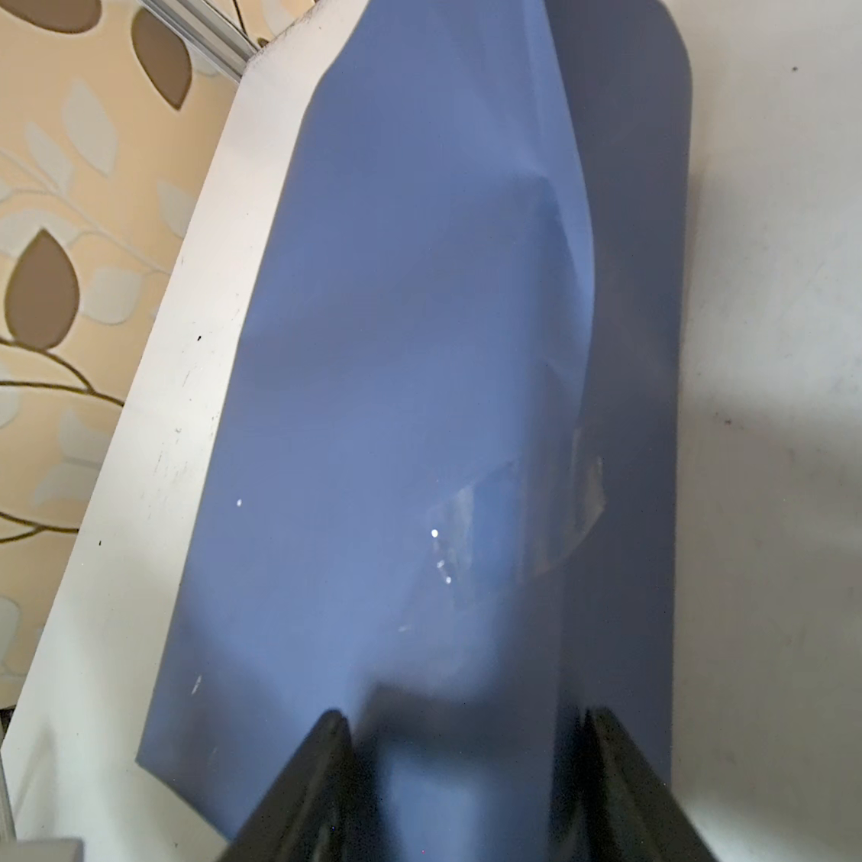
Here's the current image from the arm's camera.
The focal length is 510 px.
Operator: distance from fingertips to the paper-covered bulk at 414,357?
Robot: 7 cm
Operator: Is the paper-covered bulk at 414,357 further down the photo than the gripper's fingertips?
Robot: no
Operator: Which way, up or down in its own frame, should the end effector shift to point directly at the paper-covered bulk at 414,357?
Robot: up
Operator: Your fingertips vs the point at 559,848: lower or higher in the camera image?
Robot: higher
